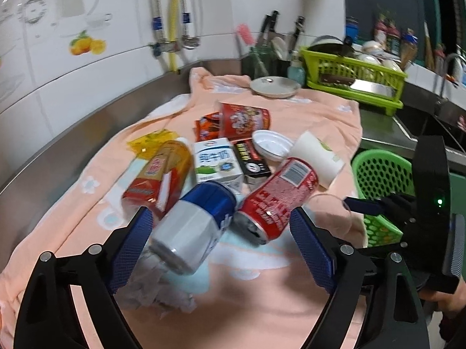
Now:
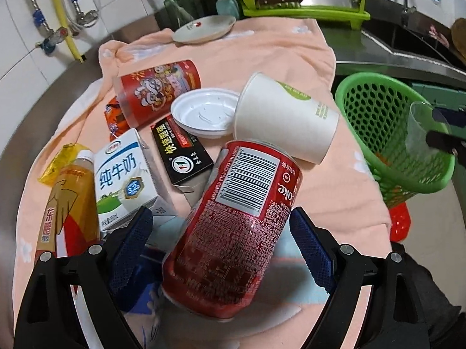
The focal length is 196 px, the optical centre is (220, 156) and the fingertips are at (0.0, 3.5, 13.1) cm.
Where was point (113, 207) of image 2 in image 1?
[210, 172]
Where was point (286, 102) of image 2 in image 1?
[319, 150]
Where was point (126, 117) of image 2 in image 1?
[220, 130]
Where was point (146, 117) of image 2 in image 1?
[232, 135]
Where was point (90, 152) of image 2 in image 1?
[187, 140]
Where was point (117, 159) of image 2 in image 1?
[214, 151]
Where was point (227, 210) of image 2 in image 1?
[284, 181]
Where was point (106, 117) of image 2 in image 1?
[198, 124]
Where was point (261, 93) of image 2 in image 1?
[307, 143]
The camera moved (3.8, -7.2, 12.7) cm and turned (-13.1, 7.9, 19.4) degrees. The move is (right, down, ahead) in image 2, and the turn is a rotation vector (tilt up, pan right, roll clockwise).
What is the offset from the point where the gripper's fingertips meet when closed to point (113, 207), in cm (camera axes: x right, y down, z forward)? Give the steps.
In image 1: (210, 172)
Lens distortion: too large to triangulate
Estimated depth: about 14.5 cm
Right of the camera: about -9.2 cm
Down from the camera: about 4.3 cm
Offset = (right, down, depth) - fingertips = (-9.2, 4.3, 14.5) - (0.0, 3.5, 13.1) = (-9.2, 0.8, 1.4) cm
Is that point where the fingertips would close? no
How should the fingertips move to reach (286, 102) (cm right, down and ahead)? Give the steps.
In image 1: (319, 150)
Lens distortion: too large to triangulate
Estimated depth: about 14.7 cm
Right of the camera: about 5.3 cm
Down from the camera: about -4.4 cm
Offset = (right, down, depth) - fingertips = (5.3, -4.4, 14.7) - (0.0, 3.5, 13.1) = (5.3, -7.9, 1.6) cm
Is that point where the fingertips would close? no
